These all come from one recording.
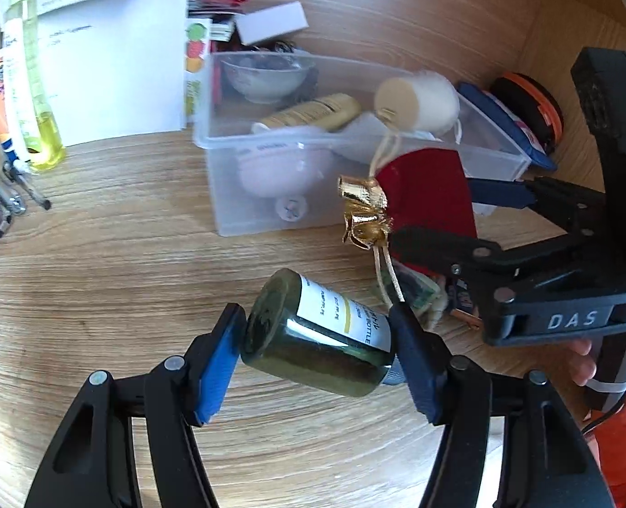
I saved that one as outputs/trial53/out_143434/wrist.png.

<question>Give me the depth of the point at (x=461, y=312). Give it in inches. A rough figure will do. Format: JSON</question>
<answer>{"estimate_in": 6}</answer>
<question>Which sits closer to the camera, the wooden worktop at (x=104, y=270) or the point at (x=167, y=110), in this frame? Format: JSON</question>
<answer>{"estimate": "wooden worktop at (x=104, y=270)"}</answer>
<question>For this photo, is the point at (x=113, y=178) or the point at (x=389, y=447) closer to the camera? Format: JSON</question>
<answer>{"estimate": "point at (x=389, y=447)"}</answer>
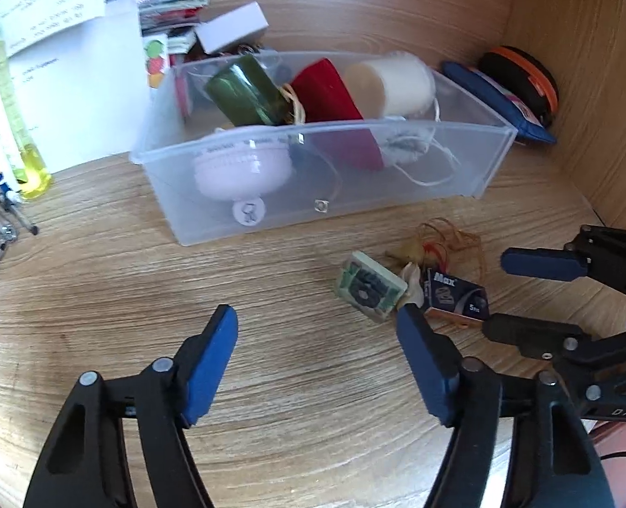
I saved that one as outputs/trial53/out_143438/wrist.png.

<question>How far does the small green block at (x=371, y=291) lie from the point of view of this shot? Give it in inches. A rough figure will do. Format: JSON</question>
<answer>{"estimate_in": 6}</answer>
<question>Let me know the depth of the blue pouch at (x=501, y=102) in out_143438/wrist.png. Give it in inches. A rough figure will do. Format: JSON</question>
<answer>{"estimate_in": 11}</answer>
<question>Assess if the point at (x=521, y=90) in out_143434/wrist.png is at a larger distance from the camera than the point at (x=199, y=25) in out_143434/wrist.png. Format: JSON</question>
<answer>{"estimate": true}</answer>
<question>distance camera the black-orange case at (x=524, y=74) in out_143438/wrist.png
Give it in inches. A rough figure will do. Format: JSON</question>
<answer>{"estimate_in": 10}</answer>
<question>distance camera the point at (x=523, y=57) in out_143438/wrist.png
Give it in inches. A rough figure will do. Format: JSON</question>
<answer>{"estimate_in": 10}</answer>
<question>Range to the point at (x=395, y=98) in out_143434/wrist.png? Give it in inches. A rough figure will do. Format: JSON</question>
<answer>{"estimate_in": 8}</answer>
